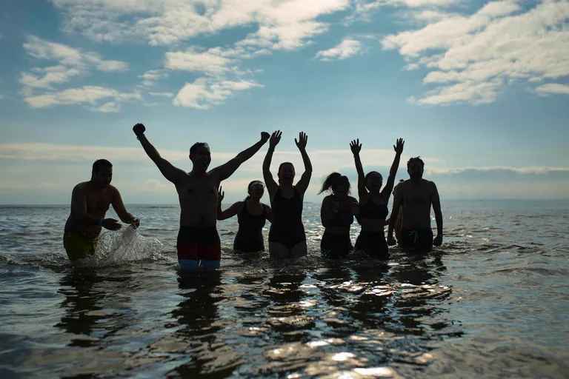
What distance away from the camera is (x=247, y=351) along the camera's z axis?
370 cm

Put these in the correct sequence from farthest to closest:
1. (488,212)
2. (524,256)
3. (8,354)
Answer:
1. (488,212)
2. (524,256)
3. (8,354)

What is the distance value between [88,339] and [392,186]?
20.6 ft

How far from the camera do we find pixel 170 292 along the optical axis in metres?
6.09

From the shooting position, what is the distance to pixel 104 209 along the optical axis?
27.9 feet

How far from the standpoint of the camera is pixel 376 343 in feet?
12.6

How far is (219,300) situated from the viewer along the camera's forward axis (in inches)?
218

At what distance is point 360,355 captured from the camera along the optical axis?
11.8 feet

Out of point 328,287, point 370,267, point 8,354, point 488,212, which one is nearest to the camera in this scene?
point 8,354

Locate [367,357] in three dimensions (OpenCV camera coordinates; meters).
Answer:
(0.66, 1.33, 3.53)

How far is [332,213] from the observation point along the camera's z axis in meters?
8.92

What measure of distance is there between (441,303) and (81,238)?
21.7ft

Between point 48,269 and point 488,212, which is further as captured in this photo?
point 488,212

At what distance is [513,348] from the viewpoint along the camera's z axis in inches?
149

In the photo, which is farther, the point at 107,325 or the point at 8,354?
the point at 107,325

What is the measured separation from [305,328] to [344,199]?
4990 mm

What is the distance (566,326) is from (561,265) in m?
4.64

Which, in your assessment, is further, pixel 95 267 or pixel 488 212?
pixel 488 212

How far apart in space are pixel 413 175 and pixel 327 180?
79.2 inches

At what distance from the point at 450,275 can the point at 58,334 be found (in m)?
5.80

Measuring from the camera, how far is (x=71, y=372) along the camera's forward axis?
3.32 metres

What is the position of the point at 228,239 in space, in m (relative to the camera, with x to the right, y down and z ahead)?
(-2.04, 1.82, 16.25)

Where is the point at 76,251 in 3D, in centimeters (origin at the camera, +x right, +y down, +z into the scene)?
(-396, 118, 851)
